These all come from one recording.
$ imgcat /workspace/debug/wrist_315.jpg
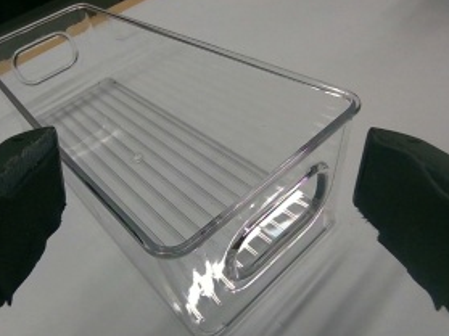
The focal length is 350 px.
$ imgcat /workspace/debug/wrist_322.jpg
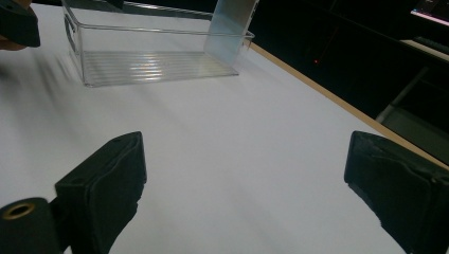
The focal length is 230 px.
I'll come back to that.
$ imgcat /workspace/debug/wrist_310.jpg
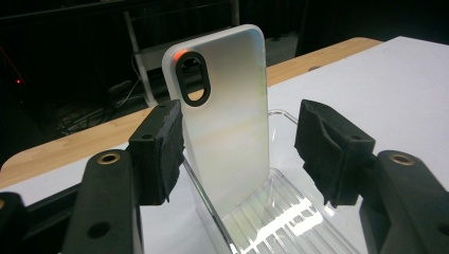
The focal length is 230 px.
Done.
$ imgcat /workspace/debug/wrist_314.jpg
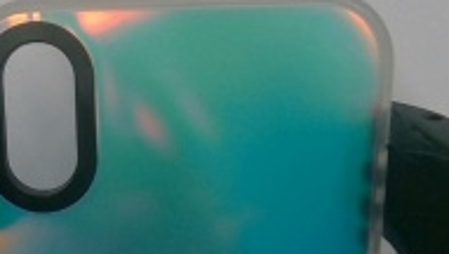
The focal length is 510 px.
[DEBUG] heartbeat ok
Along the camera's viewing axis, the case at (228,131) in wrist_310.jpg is 16.8 cm out.
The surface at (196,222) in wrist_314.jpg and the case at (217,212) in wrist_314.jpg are 0.4 cm apart.
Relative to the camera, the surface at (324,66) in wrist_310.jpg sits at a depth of 44.6 cm.
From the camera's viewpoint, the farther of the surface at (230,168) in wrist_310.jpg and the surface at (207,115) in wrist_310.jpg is the surface at (230,168) in wrist_310.jpg.
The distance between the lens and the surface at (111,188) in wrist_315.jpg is 22.3 cm.
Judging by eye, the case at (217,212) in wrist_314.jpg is 9.4 cm from the camera.
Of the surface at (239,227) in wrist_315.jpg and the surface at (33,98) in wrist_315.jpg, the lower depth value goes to the surface at (239,227) in wrist_315.jpg.
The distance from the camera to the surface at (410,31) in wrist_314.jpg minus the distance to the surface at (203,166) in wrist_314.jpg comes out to 7.5 cm.
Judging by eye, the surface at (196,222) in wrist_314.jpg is 9.4 cm from the camera.
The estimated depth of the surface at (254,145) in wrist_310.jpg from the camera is 19.4 cm.
